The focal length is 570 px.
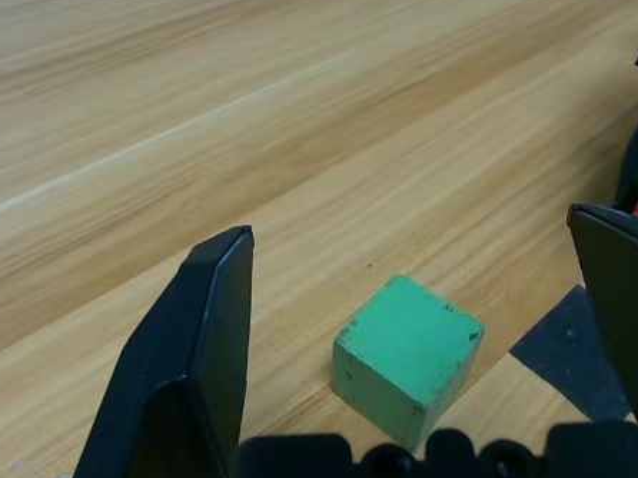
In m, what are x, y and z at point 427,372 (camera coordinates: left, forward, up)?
(-0.037, 0.192, -0.045)

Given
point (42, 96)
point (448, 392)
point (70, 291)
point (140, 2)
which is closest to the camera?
point (448, 392)

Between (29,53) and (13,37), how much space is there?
24 mm

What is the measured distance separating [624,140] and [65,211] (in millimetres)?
319

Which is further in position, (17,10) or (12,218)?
(17,10)

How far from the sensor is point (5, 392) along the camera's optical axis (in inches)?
8.78

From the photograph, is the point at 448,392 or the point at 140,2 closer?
the point at 448,392

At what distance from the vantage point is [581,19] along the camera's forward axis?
42.7 cm

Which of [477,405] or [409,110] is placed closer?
[477,405]

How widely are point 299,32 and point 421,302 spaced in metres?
0.265

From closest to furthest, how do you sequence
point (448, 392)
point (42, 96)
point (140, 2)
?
point (448, 392), point (42, 96), point (140, 2)

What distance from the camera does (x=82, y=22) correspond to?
398mm

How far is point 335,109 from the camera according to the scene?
0.351 metres

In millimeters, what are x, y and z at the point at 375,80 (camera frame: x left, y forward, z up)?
(-38, 372, 106)

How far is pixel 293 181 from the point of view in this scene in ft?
1.010

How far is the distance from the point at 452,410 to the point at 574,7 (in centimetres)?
36.7

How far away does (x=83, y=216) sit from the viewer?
28.3 cm

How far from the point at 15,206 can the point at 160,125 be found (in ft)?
0.294

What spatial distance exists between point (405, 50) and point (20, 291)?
28.5cm

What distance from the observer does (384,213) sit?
0.293 m

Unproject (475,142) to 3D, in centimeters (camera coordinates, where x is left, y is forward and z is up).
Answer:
(-9.4, 33.3, 5.8)

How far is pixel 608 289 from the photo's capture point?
0.337ft

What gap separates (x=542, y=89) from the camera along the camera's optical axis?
0.369 metres
